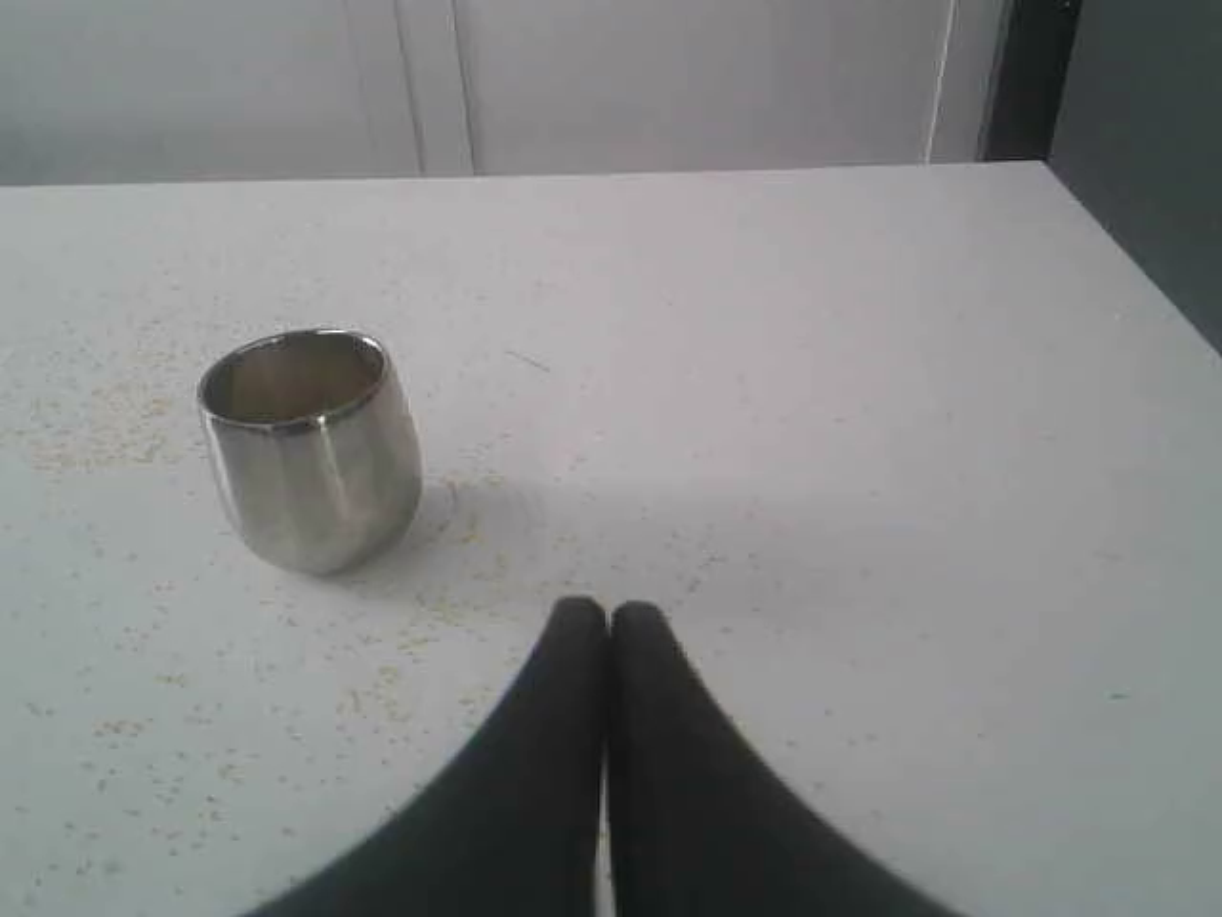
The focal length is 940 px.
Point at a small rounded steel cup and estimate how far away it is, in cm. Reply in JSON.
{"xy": [316, 449], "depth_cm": 32.5}
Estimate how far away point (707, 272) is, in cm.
55.8
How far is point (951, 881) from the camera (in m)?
0.257
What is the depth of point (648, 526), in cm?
37.7
